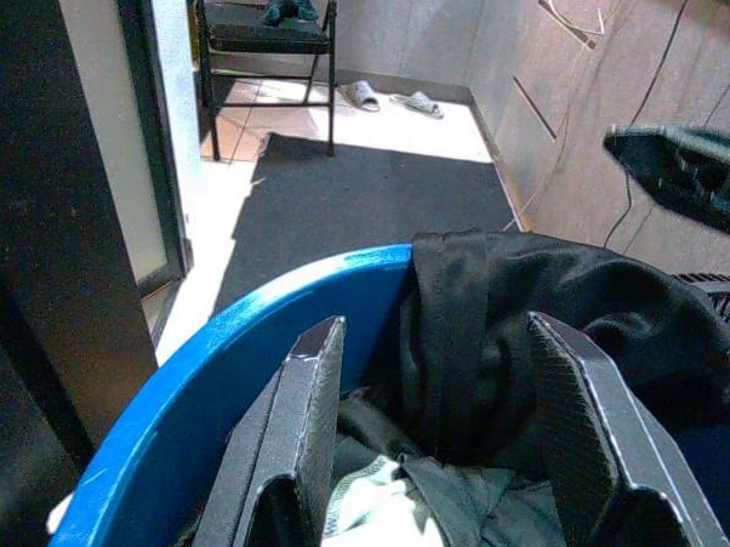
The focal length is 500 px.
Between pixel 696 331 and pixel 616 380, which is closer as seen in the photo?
pixel 616 380

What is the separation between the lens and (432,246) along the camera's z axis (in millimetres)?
234

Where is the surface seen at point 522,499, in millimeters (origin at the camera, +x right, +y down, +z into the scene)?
(77, 110, 240)

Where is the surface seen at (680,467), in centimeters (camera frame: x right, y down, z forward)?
(4.4, 2.7, 6.9)

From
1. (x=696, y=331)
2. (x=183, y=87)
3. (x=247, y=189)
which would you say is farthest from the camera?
(x=247, y=189)

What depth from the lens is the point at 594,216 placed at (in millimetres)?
1113

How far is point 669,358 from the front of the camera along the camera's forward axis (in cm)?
20.9

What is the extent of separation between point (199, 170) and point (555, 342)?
4.027 feet

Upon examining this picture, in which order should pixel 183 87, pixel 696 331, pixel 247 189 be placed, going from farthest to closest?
pixel 247 189, pixel 183 87, pixel 696 331

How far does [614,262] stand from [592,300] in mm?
20

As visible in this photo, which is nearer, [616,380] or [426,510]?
[616,380]

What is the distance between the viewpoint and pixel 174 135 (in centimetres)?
100.7

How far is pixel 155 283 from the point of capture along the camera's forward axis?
107.8 centimetres

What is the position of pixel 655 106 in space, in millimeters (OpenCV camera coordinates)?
(568, -328, 952)

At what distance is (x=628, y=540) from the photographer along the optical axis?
69 mm

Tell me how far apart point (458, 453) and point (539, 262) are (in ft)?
0.341

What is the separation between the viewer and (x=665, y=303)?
0.669 ft

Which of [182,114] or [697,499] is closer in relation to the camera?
[697,499]

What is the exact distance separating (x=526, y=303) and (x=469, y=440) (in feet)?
0.248

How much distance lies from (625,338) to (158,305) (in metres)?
1.024

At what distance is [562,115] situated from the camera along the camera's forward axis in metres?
1.303

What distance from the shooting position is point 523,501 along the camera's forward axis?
0.239 m
